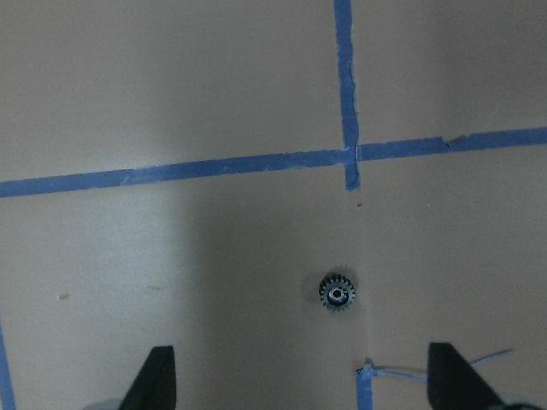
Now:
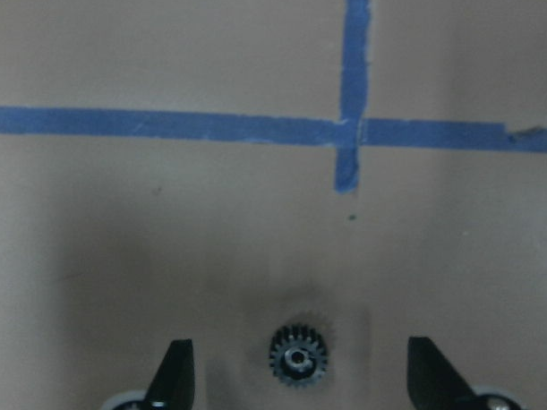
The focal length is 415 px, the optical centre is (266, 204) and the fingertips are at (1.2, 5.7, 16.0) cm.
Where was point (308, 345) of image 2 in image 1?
[342, 284]
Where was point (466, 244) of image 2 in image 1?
[429, 212]
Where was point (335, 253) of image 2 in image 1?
[351, 228]
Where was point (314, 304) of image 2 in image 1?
[343, 260]
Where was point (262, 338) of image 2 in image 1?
[313, 284]
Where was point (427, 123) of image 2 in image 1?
[397, 142]
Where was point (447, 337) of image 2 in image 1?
[424, 270]
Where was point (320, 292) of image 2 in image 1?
[345, 252]
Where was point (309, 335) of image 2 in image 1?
[342, 278]
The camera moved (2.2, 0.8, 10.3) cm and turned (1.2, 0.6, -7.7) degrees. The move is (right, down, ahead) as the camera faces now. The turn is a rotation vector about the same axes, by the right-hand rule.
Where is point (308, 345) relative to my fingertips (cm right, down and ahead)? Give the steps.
Match in image 1: (342, 284)
Lens distortion: small
Corrected for the turn = (342, 284) rotated by (-1.2, -0.6, 7.7) degrees = (326, 302)
Disparity in y = 302 - 345 = -43 px
Pixels from centre = 302 - 204 = 98 px
Depth = (focal length · move down - pixels from centre · move ahead) / disparity = (415 · 0.8 - 98 · 10.3) / (-43) = (332 - 1009.4) / (-43) = -677.4 / (-43) = 15.8 cm
Right of the camera = (x - centre x) · depth / focal length = (308 - 266) · 15.8 / 415 = 1.6 cm
Down from the camera = (y - centre y) · depth / focal length = (345 - 204) · 15.8 / 415 = 5.4 cm
Offset = (right, down, depth) - fingertips = (1.6, 5.4, 15.8) - (1.2, 5.7, 16.0) = (0.4, -0.3, -0.2) cm
If I closed now, would that point be between the fingertips? yes
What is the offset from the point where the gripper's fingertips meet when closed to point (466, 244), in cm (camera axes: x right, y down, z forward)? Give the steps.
Match in image 1: (429, 212)
Lens distortion: small
Corrected for the turn = (429, 212) rotated by (-1.2, -0.6, 7.7) degrees = (421, 242)
Disparity in x = 421 - 466 = -45 px
Pixels from centre = 421 - 266 = 155 px
Depth = (focal length · move right - pixels from centre · move ahead) / disparity = (415 · 2.2 - 155 · 10.3) / (-45) = (913 - 1596.5) / (-45) = -683.5 / (-45) = 15.2 cm
Right of the camera = (x - centre x) · depth / focal length = (466 - 266) · 15.2 / 415 = 7.3 cm
Down from the camera = (y - centre y) · depth / focal length = (244 - 204) · 15.2 / 415 = 1.5 cm
Offset = (right, down, depth) - fingertips = (7.3, 1.5, 15.2) - (1.2, 5.7, 16.0) = (6.1, -4.2, -0.8) cm
If I closed now, would that point be between the fingertips? no
